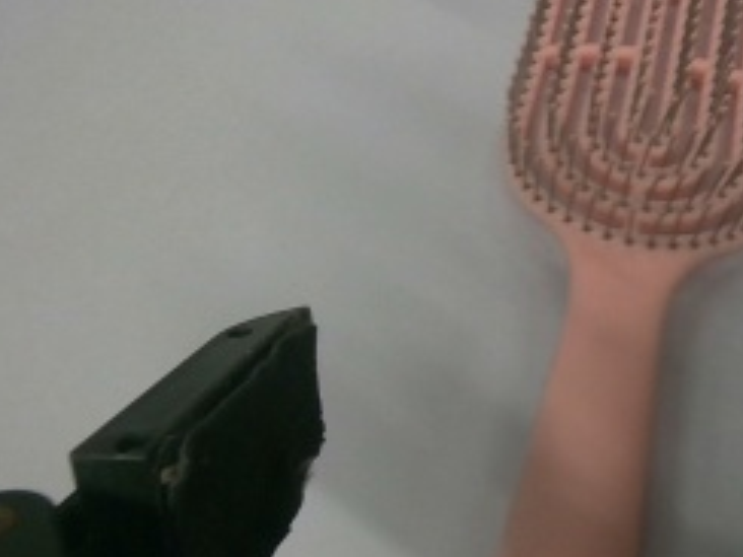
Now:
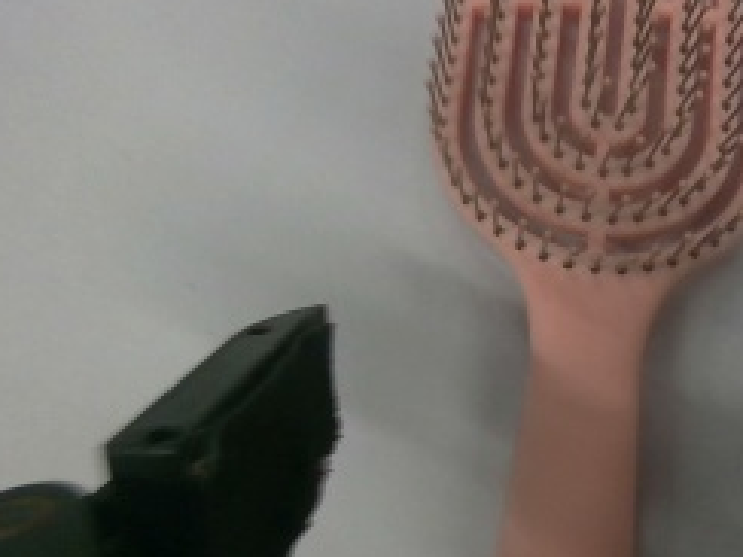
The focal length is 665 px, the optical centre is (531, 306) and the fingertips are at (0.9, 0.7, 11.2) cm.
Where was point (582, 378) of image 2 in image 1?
[610, 321]
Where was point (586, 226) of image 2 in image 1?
[624, 210]
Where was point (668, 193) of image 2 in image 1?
[694, 196]
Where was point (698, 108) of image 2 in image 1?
[723, 139]
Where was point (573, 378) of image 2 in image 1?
[603, 320]
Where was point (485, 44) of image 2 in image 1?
[552, 82]
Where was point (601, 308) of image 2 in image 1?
[632, 271]
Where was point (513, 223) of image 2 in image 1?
[563, 205]
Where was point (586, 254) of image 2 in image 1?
[622, 229]
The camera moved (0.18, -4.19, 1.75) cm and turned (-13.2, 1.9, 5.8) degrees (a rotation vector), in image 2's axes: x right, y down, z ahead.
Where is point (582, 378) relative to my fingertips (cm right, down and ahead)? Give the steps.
Same point in image 1: (610, 321)
Lens distortion: small
With the camera's turn undone = (610, 321) rotated by (13.2, -1.9, -5.8) degrees = (582, 159)
Parallax in y = 159 - 378 = -219 px
Pixels from centre = 159 - 306 = -147 px
Depth = (focal length * move down - pixels from centre * move ahead) / parallax = (665 * (-4.19) - (-147) * 1.75) / (-219) = (-2786.35 - (-257.25)) / (-219) = -2529.1 / (-219) = 11.5 cm
Right of the camera = (x - centre x) * depth / focal length = (582 - 531) * 11.5 / 665 = 0.9 cm
Down from the camera = (y - centre y) * depth / focal length = (378 - 306) * 11.5 / 665 = 1.2 cm
Offset = (right, down, depth) - fingertips = (0.9, 1.2, 11.5) - (0.9, 0.7, 11.2) = (0.0, 0.5, 0.3) cm
Would the fingertips close on that exact spot? yes
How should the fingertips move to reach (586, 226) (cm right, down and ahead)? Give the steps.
Same point in image 1: (624, 210)
Lens distortion: small
With the camera's turn undone = (624, 210) rotated by (13.2, -1.9, -5.8) degrees = (588, 38)
Parallax in y = 38 - 226 = -188 px
Pixels from centre = 38 - 306 = -268 px
Depth = (focal length * move down - pixels from centre * move ahead) / parallax = (665 * (-4.19) - (-268) * 1.75) / (-188) = (-2786.35 - (-469)) / (-188) = -2317.35 / (-188) = 12.3 cm
Right of the camera = (x - centre x) * depth / focal length = (586 - 531) * 12.3 / 665 = 1.0 cm
Down from the camera = (y - centre y) * depth / focal length = (226 - 306) * 12.3 / 665 = -1.5 cm
Offset = (right, down, depth) - fingertips = (1.0, -1.5, 12.3) - (0.9, 0.7, 11.2) = (0.1, -2.2, 1.1) cm
Would the fingertips close on that exact spot? no
